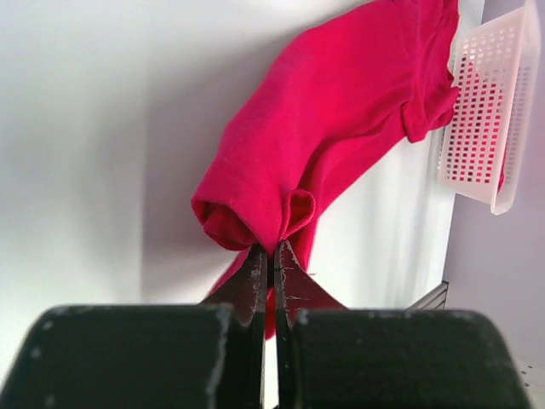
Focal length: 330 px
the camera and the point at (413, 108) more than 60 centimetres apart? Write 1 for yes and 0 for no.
0
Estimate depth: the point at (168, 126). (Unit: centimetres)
21.0 centimetres
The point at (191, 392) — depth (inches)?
1.2 inches
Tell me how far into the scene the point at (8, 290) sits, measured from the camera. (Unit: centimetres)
16.0 centimetres
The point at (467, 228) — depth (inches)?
31.0 inches
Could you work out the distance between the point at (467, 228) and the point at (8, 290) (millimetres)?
861 millimetres
